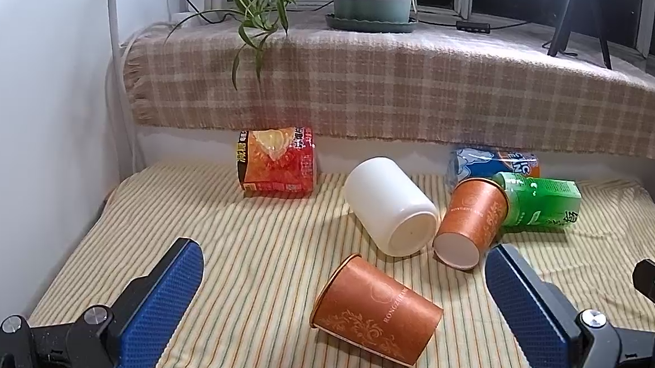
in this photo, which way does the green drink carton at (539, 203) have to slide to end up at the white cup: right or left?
left
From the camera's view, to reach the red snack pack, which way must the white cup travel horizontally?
left
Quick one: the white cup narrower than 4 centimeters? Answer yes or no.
no
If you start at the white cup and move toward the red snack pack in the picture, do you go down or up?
up
